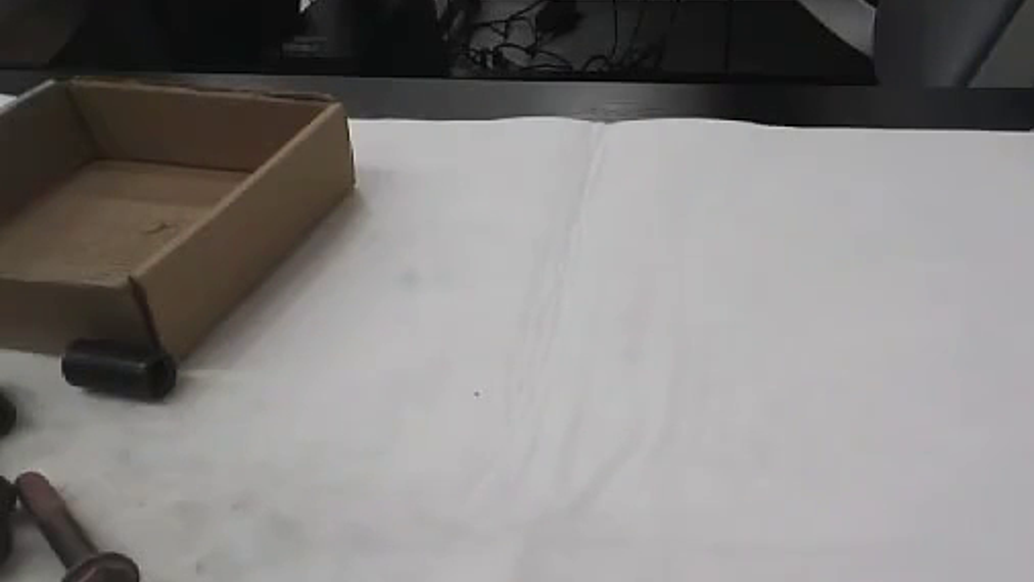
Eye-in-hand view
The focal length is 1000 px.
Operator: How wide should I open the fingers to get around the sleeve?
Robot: 1.9 cm
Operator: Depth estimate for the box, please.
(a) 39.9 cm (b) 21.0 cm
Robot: (a) 39.9 cm
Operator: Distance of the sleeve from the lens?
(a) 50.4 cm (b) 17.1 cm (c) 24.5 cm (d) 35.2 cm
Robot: (d) 35.2 cm
